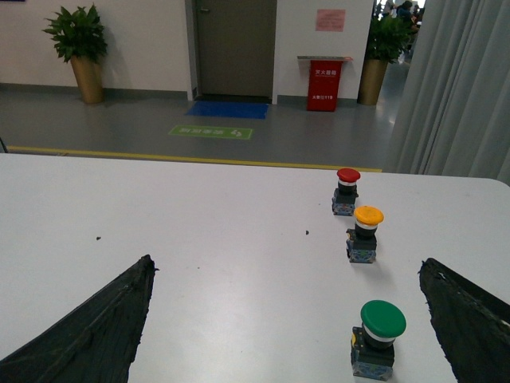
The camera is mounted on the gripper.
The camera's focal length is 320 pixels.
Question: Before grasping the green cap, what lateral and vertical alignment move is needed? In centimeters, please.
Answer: Right: 9.9 cm / down: 15.1 cm

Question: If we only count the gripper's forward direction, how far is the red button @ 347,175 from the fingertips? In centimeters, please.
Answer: 37.6 cm

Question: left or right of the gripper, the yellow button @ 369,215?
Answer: Right

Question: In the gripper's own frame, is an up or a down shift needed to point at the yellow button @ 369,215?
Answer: Down

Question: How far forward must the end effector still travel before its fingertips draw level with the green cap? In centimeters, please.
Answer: 10.1 cm

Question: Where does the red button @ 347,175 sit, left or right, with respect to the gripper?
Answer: Right

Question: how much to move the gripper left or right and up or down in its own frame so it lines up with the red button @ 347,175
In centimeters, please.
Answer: Right: 13.6 cm / down: 15.4 cm

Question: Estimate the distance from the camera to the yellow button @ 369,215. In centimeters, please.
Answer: 40.1 cm

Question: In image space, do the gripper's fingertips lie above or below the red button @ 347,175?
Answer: Below

